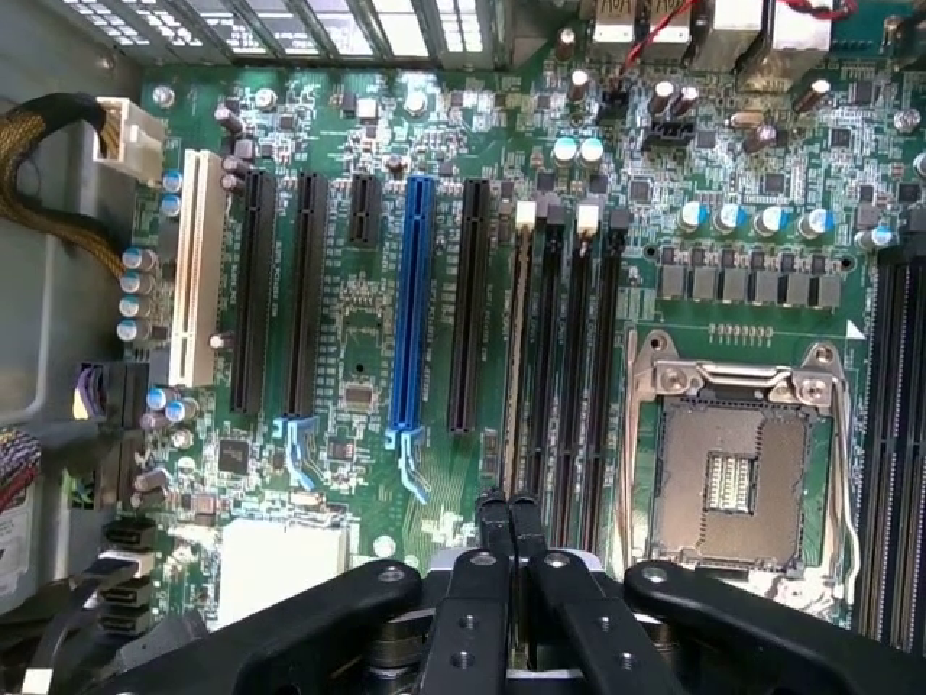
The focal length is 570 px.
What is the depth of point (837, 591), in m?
0.192
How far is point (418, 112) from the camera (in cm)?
21.0
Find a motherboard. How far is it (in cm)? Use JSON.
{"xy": [570, 285], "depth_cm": 20.2}
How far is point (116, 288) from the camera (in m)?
0.222
